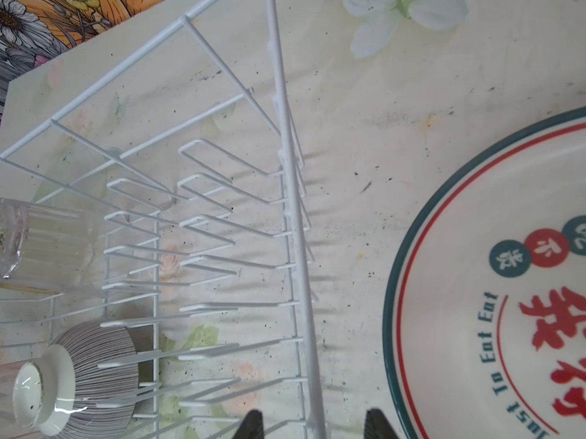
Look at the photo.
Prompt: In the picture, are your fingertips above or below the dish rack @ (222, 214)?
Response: below

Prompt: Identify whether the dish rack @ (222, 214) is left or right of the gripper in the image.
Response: left

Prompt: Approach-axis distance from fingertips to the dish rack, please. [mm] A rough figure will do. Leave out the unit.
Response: 214

